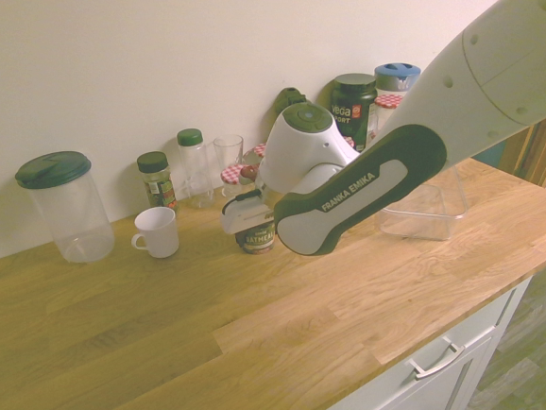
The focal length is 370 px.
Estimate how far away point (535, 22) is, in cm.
28.1
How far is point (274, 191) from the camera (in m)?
0.594
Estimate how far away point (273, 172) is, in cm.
56.8
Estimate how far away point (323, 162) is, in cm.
53.2
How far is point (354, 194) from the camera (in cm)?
41.3
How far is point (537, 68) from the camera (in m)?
0.290
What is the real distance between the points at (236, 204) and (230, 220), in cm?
3.4
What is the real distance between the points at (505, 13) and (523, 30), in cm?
2.5
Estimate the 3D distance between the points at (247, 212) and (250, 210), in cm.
0.6
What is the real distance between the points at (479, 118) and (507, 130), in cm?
3.3
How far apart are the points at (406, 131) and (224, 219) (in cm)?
37.3
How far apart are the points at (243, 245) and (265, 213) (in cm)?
12.5
